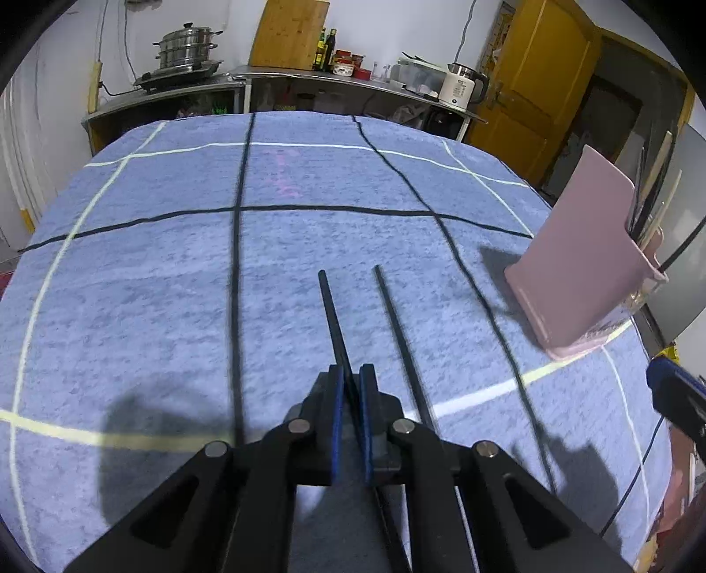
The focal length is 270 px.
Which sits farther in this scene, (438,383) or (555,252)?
(555,252)

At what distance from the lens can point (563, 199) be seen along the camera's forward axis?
0.477 feet

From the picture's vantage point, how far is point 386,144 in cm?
34.5

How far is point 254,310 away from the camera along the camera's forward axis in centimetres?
14.0

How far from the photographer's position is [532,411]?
0.438ft

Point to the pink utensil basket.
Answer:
[587, 264]

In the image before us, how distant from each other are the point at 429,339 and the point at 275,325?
86 millimetres

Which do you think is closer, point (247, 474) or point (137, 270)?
point (247, 474)

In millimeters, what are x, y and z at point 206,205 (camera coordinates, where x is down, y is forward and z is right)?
(-76, 182, -112)

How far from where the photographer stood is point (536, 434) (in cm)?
12.4

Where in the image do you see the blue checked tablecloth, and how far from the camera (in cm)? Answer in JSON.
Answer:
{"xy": [154, 286], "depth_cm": 13.1}

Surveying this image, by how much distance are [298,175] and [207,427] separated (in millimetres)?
222

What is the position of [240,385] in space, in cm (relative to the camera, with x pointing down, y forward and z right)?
(3.8, 11.4, -5.0)

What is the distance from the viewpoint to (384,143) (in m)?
0.343

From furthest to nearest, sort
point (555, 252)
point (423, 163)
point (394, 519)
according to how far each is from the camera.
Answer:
1. point (423, 163)
2. point (555, 252)
3. point (394, 519)

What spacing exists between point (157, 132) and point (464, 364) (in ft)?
1.566

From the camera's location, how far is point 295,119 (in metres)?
0.341

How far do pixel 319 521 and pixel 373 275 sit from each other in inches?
5.61

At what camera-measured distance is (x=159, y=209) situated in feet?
0.558
